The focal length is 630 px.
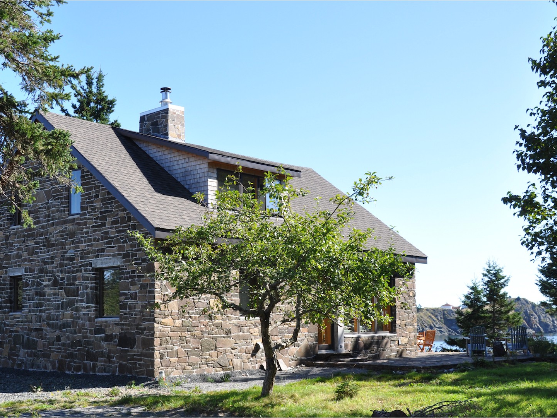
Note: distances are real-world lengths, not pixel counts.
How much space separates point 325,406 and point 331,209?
1149 centimetres

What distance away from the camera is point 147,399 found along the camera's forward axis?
11.4m

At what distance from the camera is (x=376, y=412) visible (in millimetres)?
9434

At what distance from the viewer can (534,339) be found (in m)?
19.2

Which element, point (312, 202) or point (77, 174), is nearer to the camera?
point (77, 174)

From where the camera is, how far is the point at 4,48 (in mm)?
10116

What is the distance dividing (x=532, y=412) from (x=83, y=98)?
29010 mm

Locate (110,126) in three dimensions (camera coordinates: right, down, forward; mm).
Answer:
(-5256, -2576, 19489)

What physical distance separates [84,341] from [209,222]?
635 cm

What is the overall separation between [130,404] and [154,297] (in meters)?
3.23

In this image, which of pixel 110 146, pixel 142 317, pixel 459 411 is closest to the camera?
pixel 459 411

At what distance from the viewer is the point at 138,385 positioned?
44.8ft

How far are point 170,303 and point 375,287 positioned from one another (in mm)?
5645

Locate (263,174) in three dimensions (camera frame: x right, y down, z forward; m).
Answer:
(-0.44, -0.99, 17.92)

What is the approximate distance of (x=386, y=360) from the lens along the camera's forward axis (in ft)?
61.3

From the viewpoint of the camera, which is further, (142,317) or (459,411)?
(142,317)

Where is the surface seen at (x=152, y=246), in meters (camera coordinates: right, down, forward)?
(-2.57, 0.77, 12.75)

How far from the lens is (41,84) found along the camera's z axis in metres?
10.9

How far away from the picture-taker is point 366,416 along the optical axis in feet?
31.7

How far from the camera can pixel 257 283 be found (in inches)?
457

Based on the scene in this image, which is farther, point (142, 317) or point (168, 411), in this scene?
point (142, 317)

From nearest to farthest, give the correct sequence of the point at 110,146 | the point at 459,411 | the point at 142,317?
1. the point at 459,411
2. the point at 142,317
3. the point at 110,146

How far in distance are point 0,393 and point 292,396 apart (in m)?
6.35
